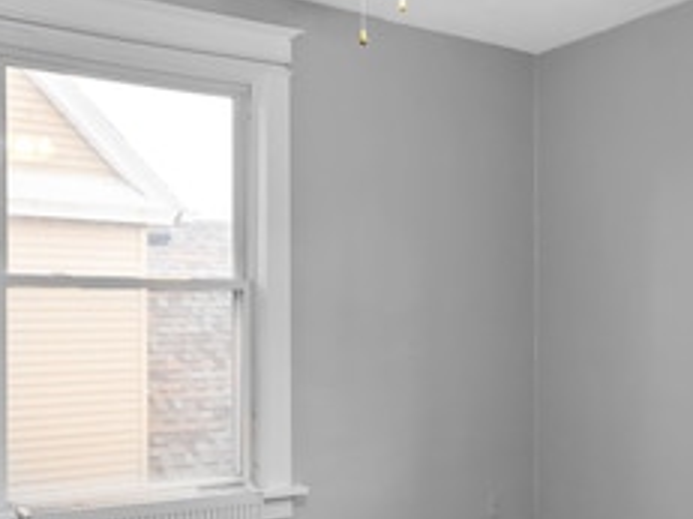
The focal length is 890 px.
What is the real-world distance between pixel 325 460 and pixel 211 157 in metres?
1.36

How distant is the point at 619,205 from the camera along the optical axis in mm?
4082

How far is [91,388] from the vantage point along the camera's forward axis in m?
3.31

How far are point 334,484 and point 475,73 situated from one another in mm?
2073

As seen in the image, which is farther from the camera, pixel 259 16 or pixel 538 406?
pixel 538 406

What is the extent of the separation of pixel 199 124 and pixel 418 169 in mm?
1067

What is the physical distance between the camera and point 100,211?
11.1ft

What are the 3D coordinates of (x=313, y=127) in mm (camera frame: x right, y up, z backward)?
(-132, 550, -3847)

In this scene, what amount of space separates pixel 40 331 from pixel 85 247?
0.35 m

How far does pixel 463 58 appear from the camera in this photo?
432 cm

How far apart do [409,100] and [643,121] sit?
41.6 inches

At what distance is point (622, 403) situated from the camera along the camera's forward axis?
4000 mm

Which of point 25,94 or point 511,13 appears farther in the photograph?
point 511,13

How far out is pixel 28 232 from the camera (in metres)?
3.23

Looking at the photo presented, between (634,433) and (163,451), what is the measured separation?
2.08 m

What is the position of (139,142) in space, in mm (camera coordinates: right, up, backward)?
(-784, 435, -3479)

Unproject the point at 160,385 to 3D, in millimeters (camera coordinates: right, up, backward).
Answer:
(-719, -501, -3467)

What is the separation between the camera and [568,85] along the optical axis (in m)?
4.39

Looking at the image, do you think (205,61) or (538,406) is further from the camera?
(538,406)

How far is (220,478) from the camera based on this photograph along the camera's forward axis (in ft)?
11.7

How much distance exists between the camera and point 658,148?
3908 mm
